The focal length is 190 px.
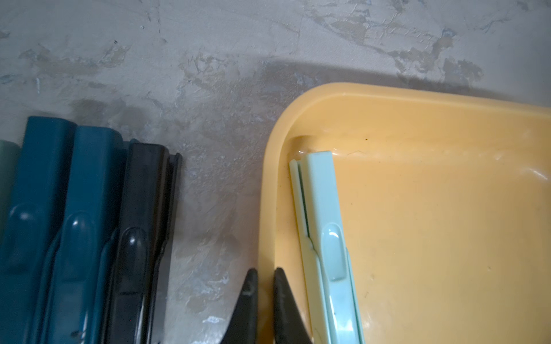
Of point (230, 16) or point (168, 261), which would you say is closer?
point (168, 261)

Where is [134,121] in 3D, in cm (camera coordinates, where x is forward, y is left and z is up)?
(15.3, 10.7, 3.4)

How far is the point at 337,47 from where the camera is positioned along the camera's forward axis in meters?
0.197

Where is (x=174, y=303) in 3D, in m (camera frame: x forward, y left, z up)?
(0.139, 0.069, -0.092)

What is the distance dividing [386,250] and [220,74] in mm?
209

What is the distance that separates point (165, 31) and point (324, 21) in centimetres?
15.4

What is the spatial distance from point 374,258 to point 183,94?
21.2cm

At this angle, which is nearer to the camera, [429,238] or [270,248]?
[270,248]

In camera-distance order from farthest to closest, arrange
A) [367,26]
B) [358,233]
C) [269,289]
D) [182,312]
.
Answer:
[367,26] > [358,233] > [182,312] > [269,289]

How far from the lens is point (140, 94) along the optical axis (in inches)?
6.17

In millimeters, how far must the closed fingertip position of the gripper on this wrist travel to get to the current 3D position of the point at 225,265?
66

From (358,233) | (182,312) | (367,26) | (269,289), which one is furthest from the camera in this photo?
(367,26)

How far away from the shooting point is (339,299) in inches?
5.11

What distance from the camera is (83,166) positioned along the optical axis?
0.112 metres

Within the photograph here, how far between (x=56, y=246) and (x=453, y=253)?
12.00 inches

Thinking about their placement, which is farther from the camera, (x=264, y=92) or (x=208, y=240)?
(x=264, y=92)

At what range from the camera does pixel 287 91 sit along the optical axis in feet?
0.591

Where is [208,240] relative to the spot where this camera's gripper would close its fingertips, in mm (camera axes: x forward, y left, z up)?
(54, 48, -2)

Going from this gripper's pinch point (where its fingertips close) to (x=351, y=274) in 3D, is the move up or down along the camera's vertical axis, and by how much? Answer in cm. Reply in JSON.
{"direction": "down", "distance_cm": 1.9}

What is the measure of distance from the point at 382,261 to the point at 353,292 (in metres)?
0.057

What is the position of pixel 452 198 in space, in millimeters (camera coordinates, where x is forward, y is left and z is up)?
(191, -182, -28)

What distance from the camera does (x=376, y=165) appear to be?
184 mm

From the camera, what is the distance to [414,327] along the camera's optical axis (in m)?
0.164

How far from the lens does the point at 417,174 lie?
0.190 m

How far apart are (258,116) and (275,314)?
5.39 inches

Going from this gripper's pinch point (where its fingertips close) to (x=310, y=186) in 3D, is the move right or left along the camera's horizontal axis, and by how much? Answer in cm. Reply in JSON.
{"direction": "right", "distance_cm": 2.9}

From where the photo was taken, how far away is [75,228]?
0.107 m
